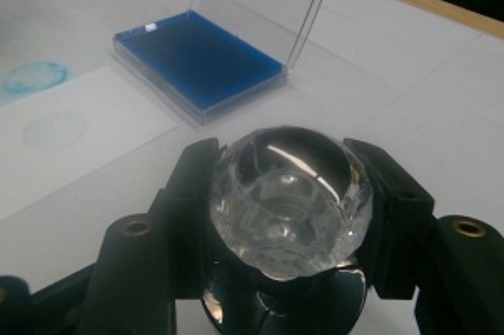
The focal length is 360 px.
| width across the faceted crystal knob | 3.6cm. |
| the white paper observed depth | 23.6cm. |
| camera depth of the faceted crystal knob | 8.2cm. |
